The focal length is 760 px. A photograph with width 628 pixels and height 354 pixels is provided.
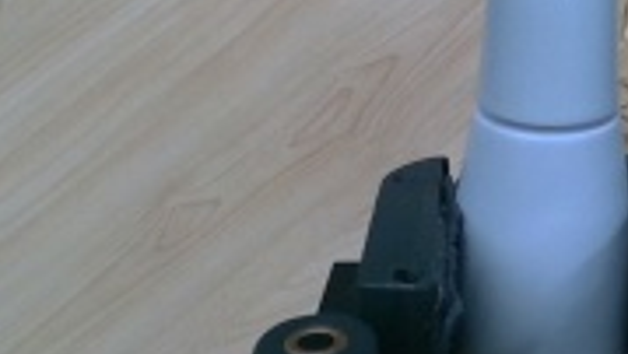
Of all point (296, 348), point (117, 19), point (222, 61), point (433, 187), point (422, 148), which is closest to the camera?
point (296, 348)

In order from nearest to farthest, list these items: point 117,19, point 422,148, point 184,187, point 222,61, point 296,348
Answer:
point 296,348, point 422,148, point 184,187, point 222,61, point 117,19

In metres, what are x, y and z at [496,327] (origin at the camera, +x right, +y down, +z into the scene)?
(0.022, 0.019, 0.091)

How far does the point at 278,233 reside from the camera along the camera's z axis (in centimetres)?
31.9

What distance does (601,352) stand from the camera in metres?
0.090

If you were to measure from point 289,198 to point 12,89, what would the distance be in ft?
0.499

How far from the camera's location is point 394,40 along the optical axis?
34.4cm

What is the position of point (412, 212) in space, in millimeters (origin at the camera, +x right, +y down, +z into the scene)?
(12, 4, 90)

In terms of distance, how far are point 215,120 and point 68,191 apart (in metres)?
0.070

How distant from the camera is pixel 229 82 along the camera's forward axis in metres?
0.357

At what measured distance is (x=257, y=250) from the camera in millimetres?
318

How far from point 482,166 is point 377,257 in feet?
0.059

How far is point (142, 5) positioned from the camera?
390 millimetres

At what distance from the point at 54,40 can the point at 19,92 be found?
3.1cm

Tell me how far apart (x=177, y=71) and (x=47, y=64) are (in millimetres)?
66

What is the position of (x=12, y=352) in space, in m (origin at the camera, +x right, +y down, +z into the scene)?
(-0.117, 0.070, 0.329)

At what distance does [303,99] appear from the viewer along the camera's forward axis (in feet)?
1.125

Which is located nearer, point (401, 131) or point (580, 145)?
point (580, 145)

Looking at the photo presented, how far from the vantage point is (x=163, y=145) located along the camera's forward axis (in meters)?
0.352

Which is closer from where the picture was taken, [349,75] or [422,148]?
[422,148]

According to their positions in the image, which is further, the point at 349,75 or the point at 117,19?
the point at 117,19

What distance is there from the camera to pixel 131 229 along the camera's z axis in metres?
0.338

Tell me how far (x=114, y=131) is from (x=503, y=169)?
29.8 cm
